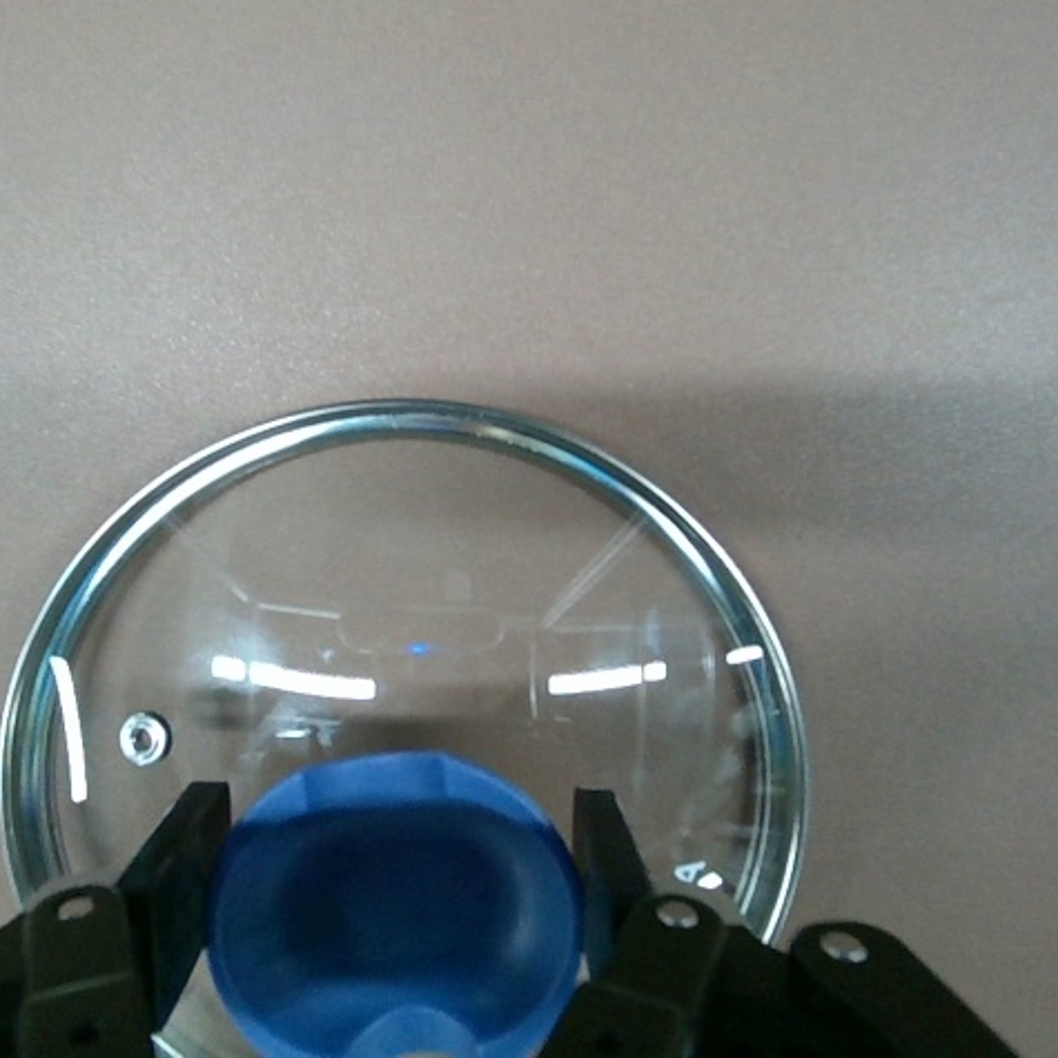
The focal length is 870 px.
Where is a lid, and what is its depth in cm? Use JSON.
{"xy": [375, 578], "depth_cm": 18.3}
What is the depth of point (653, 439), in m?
0.18
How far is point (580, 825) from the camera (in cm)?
15.1
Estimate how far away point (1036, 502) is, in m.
0.18
